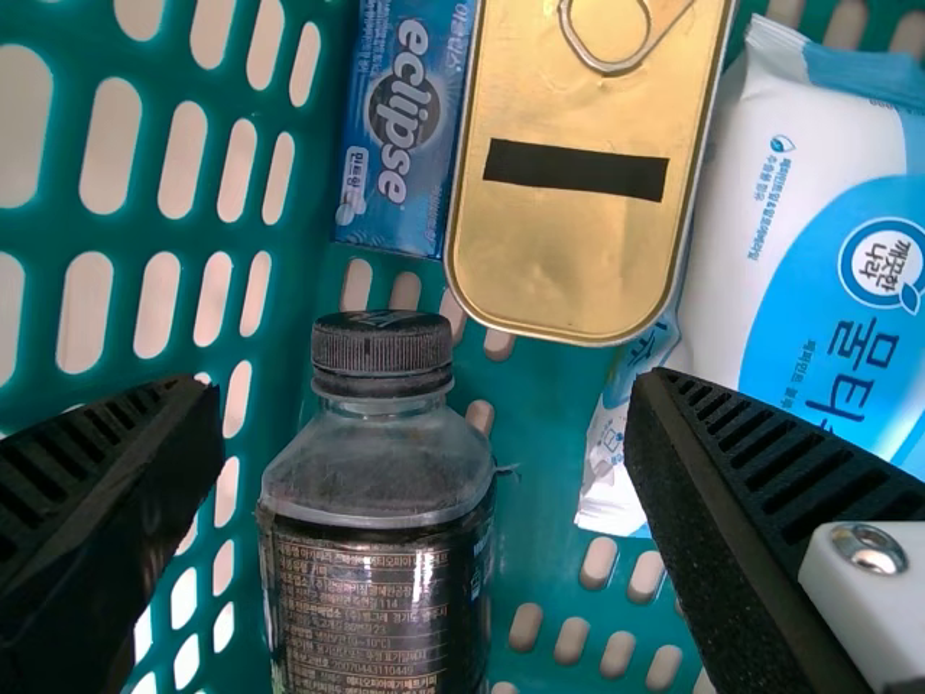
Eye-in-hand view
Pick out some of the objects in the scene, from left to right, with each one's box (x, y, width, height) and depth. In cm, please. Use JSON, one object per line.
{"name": "green plastic basket", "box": [0, 0, 925, 694], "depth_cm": 12.2}
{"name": "dark plastic bottle", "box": [257, 311, 237, 383], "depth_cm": 14.1}
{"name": "wet wipes pack", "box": [334, 0, 142, 259], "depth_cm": 16.1}
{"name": "gold tin can", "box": [445, 0, 291, 346], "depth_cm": 13.4}
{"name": "wet wipes pack", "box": [577, 16, 348, 519], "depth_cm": 13.1}

